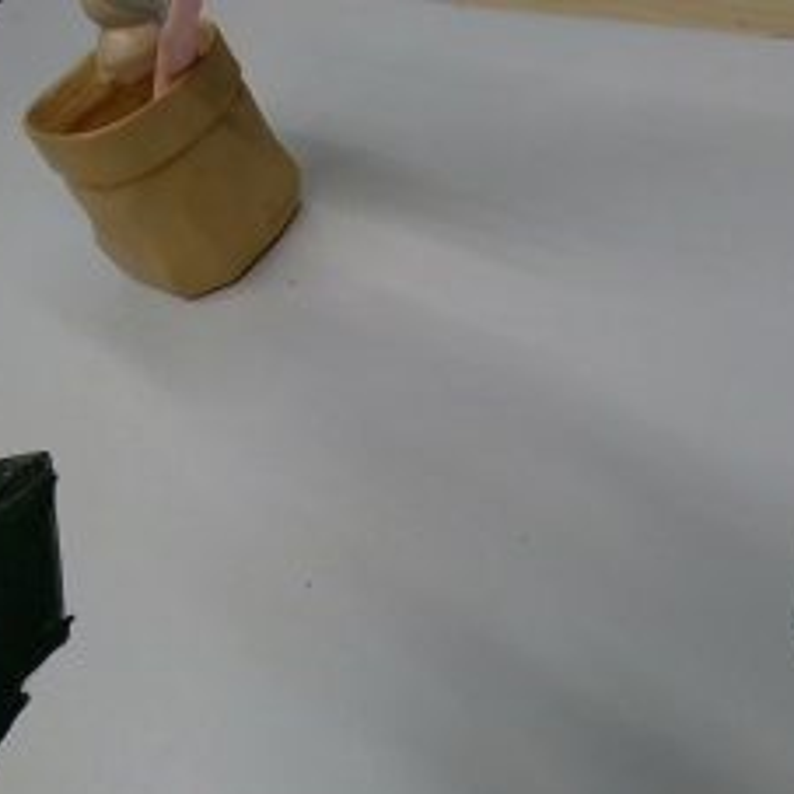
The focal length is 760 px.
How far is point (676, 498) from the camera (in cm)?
19.9
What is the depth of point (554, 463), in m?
0.215
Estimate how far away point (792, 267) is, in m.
0.233
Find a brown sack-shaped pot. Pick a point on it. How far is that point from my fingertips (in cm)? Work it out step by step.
Where the fingertips would meet: at (412, 464), depth ≈ 11.2 cm
Brown sack-shaped pot: at (176, 166), depth ≈ 26.1 cm
Ahead = object depth - fingertip depth = 26.1 - 11.2 = 14.9 cm
Right of the fingertips ≈ -6.9 cm
Down from the fingertips ≈ -9.4 cm
Straight-line distance = √(ahead² + right² + down²) = √(14.9² + (-6.9)² + (-9.4)²) = 18.9 cm
